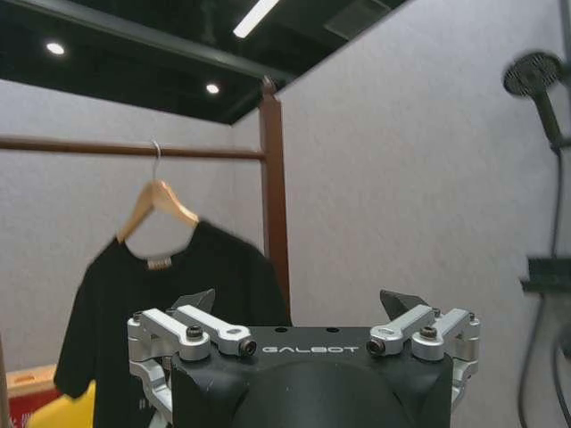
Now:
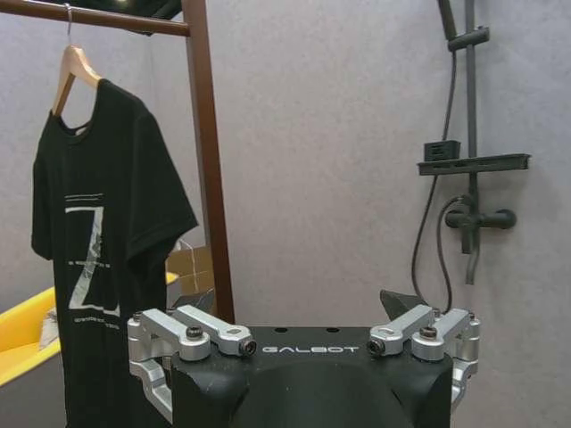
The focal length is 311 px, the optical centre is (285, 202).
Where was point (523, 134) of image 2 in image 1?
out of view
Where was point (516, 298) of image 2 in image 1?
out of view
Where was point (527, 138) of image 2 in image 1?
out of view
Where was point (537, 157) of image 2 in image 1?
out of view
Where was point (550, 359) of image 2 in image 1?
out of view
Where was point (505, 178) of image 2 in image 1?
out of view
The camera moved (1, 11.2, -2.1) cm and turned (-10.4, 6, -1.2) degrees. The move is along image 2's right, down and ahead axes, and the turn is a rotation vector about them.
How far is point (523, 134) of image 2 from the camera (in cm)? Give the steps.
In image 1: out of view, so can't triangulate
Depth ≈ 80.6 cm
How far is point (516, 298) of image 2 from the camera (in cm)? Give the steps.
In image 1: out of view, so can't triangulate
Depth ≈ 84.9 cm
